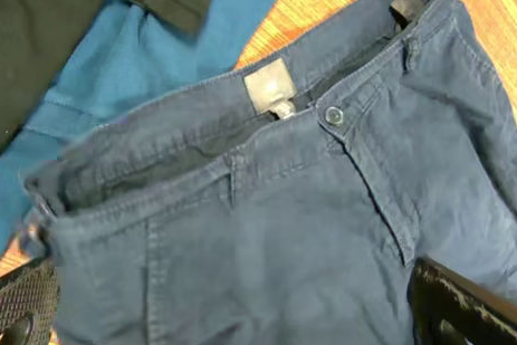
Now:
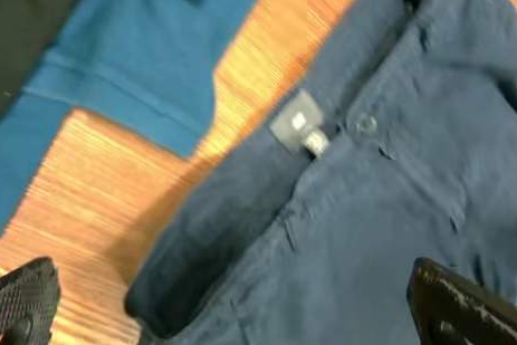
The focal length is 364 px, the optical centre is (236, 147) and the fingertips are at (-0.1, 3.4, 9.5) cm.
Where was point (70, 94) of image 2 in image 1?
[67, 129]
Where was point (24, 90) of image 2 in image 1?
[23, 127]
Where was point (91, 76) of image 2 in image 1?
[86, 114]
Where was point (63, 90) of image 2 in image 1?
[60, 127]
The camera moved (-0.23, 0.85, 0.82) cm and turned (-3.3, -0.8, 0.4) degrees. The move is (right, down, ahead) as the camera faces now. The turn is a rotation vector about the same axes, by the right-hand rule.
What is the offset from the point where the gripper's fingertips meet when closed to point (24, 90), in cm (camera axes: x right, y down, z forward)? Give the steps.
Match in image 1: (23, 127)
Lens distortion: small
Corrected for the turn = (23, 127) rotated by (3.3, 0.8, -0.4) degrees = (29, 108)
Disparity in y = 108 − 90 = 18 px
Pixels from centre = 108 − 147 = -39 px
Depth = (focal length × move down − pixels from centre × move ahead) ÷ disparity = (364 × 0.85 − (-39) × 0.82) ÷ 18 = (309.4 − (-31.98)) ÷ 18 = 341.38 ÷ 18 = 19.0 cm
Right of the camera ≈ -11.3 cm
Down from the camera ≈ -3.0 cm
Offset = (right, down, depth) − fingertips = (-11.3, -3.0, 19.0) − (-0.1, 3.4, 9.5) = (-11.2, -6.4, 9.5) cm
Would the fingertips close on that exact spot? no
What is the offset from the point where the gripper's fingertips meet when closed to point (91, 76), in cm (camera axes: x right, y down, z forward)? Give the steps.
Match in image 1: (86, 114)
Lens distortion: small
Corrected for the turn = (86, 114) rotated by (3.3, 0.8, -0.4) degrees = (91, 94)
Disparity in y = 94 − 76 = 18 px
Pixels from centre = 94 − 147 = -53 px
Depth = (focal length × move down − pixels from centre × move ahead) ÷ disparity = (364 × 0.85 − (-53) × 0.82) ÷ 18 = (309.4 − (-43.46)) ÷ 18 = 352.86 ÷ 18 = 19.6 cm
Right of the camera = (x − centre x) × depth ÷ focal length = (91 − 236) × 19.6 ÷ 364 = -7.8 cm
Down from the camera = (y − centre y) × depth ÷ focal length = (76 − 147) × 19.6 ÷ 364 = -3.8 cm
Offset = (right, down, depth) − fingertips = (-7.8, -3.8, 19.6) − (-0.1, 3.4, 9.5) = (-7.7, -7.2, 10.1) cm
Would the fingertips close on that exact spot? no
